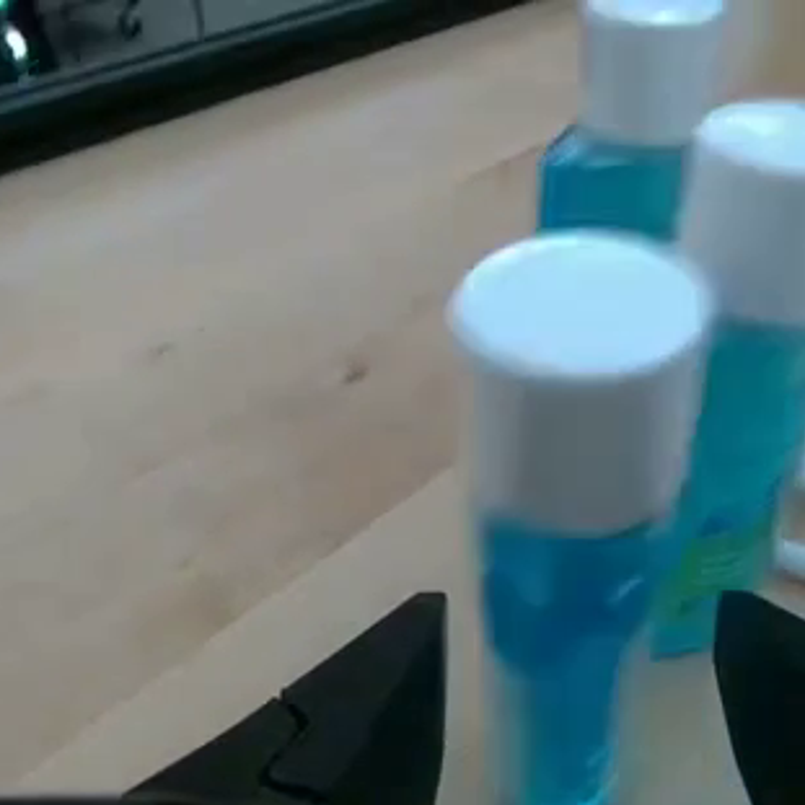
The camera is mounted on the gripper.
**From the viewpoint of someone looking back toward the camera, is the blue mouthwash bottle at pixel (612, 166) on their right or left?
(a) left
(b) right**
(a) left

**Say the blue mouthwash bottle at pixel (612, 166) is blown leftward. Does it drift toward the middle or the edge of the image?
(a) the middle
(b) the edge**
(a) the middle

